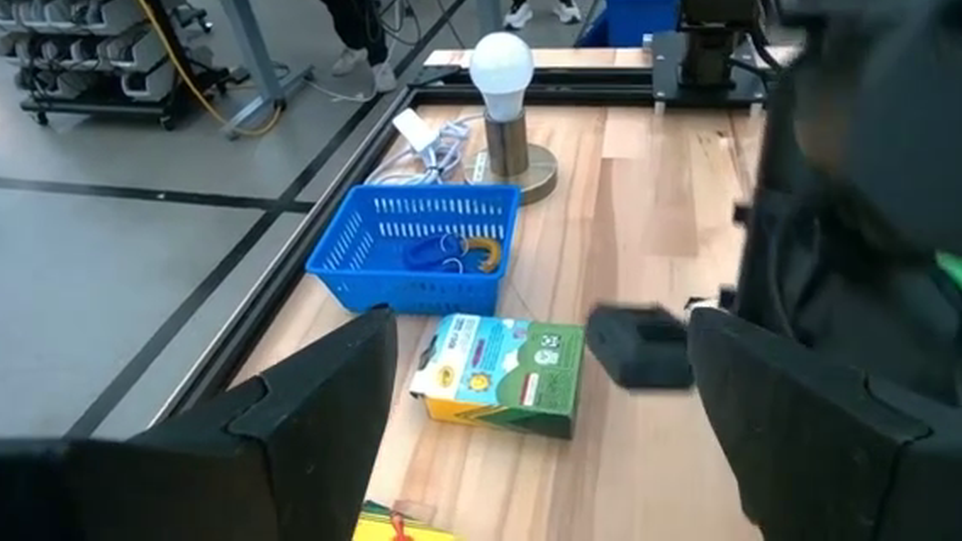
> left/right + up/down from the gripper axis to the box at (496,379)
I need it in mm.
It's 12 millimeters left and 150 millimeters down in the gripper's frame.
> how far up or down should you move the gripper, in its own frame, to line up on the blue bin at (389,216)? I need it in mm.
Shift 95 millimeters down.
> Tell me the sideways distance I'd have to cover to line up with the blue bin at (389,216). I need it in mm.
Should be 111 millimeters left.
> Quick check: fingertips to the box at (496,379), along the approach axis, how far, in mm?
Something like 208 millimeters.
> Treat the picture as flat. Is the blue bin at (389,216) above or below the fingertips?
In the picture, the blue bin at (389,216) is above the fingertips.
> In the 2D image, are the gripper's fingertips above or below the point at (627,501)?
The gripper's fingertips appear above the point at (627,501) in the 2D image.
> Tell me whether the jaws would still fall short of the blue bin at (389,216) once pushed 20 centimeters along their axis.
yes
